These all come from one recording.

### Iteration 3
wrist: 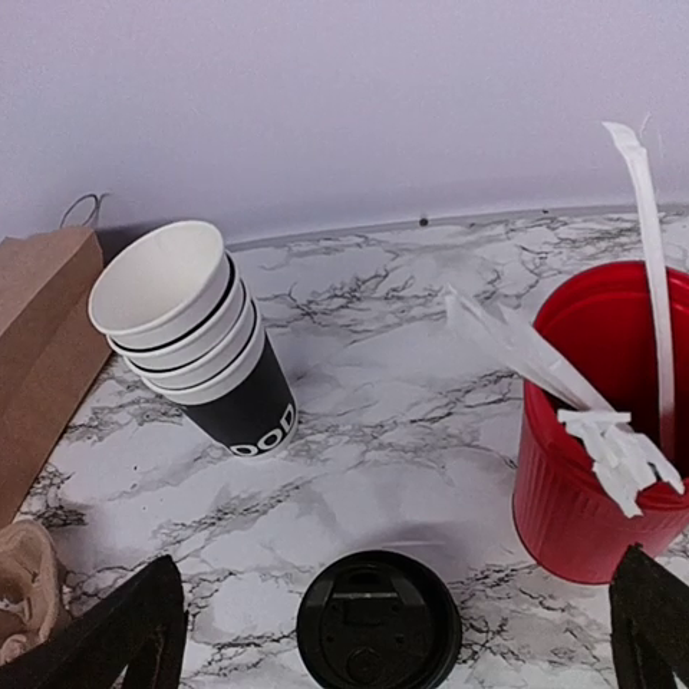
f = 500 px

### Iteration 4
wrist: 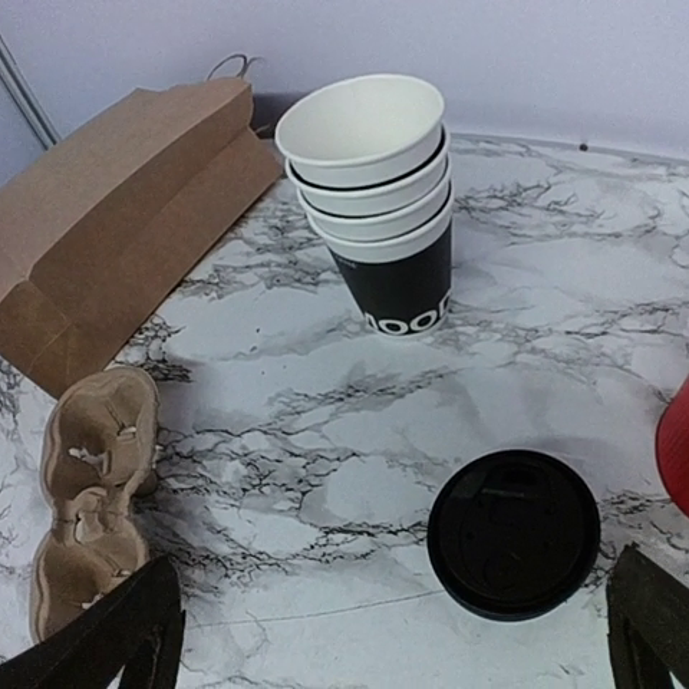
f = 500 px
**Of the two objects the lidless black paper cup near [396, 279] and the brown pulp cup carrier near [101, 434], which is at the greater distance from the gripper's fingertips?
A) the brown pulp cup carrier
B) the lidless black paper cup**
A

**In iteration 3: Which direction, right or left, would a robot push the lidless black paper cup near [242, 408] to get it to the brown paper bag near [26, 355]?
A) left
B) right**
A

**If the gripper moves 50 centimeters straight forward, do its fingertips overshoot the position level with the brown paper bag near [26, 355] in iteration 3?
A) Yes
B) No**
A

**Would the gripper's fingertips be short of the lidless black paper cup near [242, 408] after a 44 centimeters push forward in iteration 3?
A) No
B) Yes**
A

